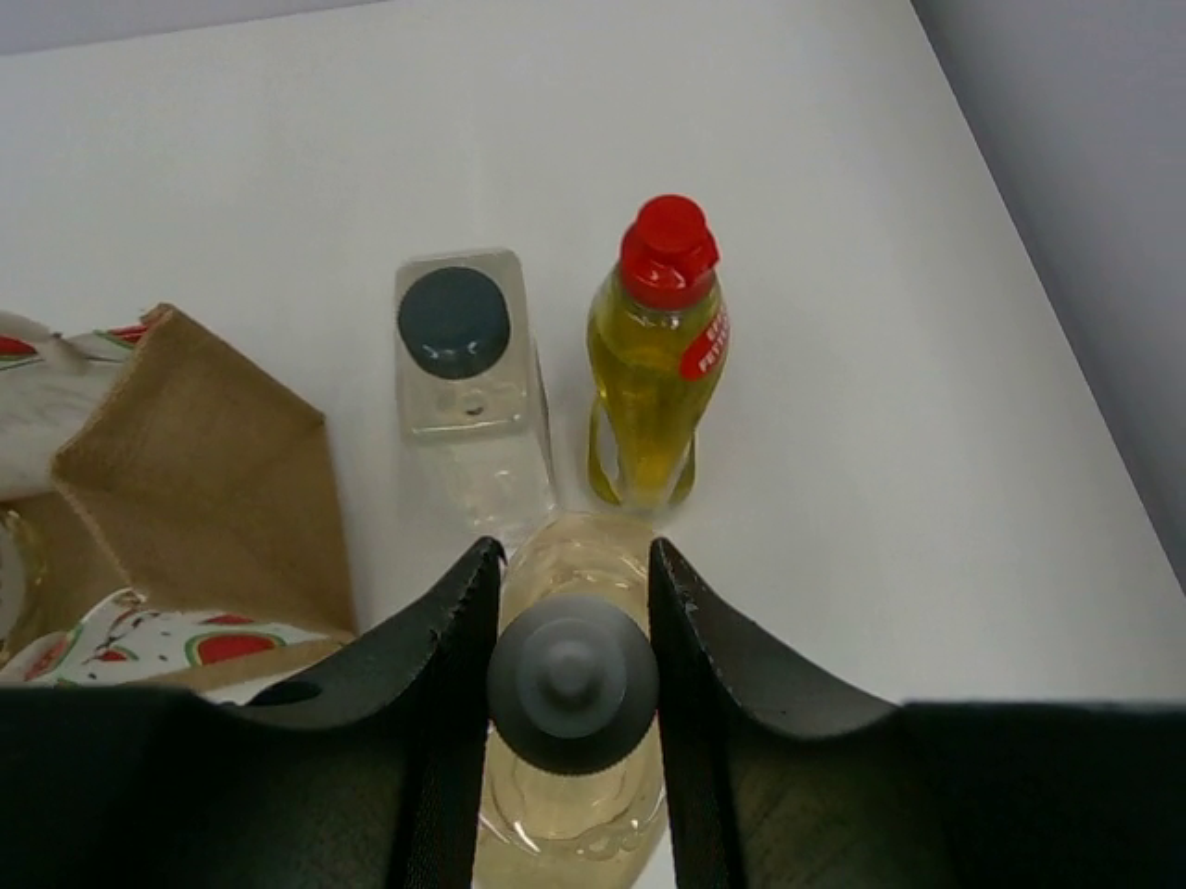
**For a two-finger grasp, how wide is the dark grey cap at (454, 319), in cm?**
Approx. 3.5 cm.

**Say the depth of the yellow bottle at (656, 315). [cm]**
Approx. 23.0 cm.

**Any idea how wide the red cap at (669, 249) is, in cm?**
Approx. 2.8 cm.

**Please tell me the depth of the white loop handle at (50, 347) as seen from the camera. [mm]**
Approx. 258 mm.

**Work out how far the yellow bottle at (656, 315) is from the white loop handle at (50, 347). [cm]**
Approx. 21.7 cm.

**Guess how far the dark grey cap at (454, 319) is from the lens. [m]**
Approx. 0.228 m.

